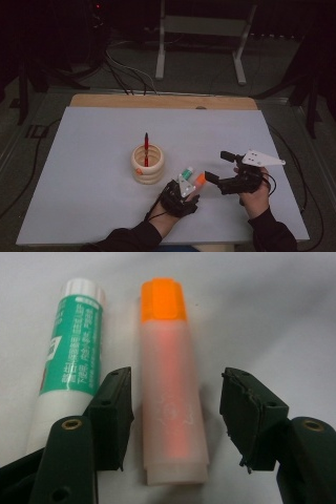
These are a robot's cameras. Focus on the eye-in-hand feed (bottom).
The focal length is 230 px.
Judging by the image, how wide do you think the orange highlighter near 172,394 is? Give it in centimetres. Approximately 2.6 cm.
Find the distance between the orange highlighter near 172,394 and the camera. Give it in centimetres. Approximately 10.0 cm.
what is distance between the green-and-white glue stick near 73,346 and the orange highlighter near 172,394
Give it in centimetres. Approximately 4.8 cm.
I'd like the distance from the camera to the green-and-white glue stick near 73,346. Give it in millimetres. Approximately 100 mm.
